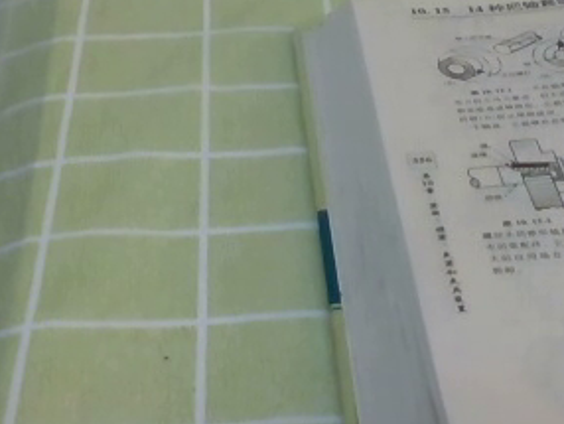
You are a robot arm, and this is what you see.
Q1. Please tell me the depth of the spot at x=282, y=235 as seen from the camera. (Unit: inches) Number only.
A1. 14.6

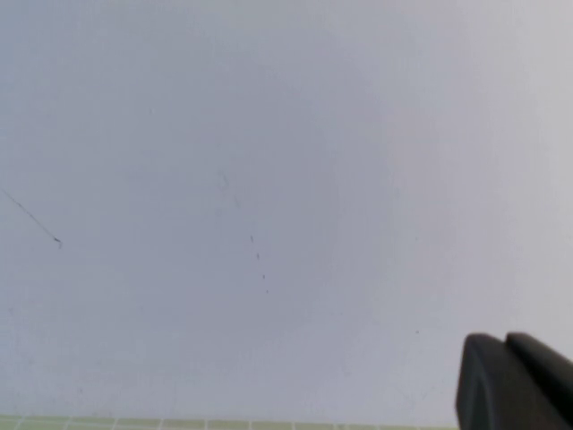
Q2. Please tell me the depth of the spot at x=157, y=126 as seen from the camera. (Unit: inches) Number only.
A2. 21.2

